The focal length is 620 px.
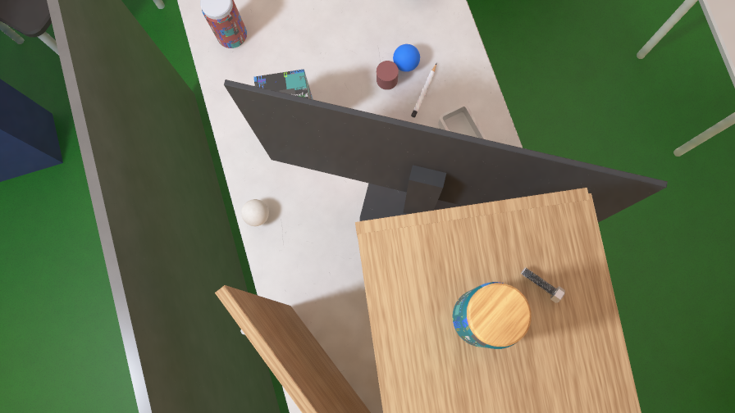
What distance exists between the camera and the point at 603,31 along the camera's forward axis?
2.258m

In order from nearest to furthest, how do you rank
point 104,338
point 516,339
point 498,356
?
1. point 516,339
2. point 498,356
3. point 104,338

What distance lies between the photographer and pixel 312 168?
3.870ft

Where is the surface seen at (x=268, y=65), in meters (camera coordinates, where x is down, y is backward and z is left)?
(-0.301, -1.322, 0.212)

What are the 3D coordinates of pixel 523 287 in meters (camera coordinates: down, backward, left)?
(0.091, -0.695, -0.176)

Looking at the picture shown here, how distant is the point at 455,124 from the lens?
1.283 m

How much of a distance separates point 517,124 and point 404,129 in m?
1.458

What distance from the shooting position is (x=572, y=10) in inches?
89.69

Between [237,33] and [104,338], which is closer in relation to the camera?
[237,33]

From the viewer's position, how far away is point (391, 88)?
4.279ft

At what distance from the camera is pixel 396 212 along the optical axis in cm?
124.1

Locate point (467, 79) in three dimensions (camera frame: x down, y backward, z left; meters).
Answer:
(-0.270, -1.306, -0.211)

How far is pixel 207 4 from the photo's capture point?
120.2 centimetres

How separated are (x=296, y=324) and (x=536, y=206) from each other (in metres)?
0.530

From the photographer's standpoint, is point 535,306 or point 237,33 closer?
point 535,306

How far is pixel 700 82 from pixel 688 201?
44.7cm

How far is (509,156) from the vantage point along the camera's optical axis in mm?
832

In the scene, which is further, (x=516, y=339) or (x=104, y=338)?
(x=104, y=338)

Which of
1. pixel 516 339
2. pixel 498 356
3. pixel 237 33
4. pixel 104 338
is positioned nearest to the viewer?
pixel 516 339

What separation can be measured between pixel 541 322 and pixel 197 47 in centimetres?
98.0

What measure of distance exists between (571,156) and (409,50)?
1.110 meters

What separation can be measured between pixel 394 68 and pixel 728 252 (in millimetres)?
1488

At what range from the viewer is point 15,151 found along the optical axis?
6.565 feet
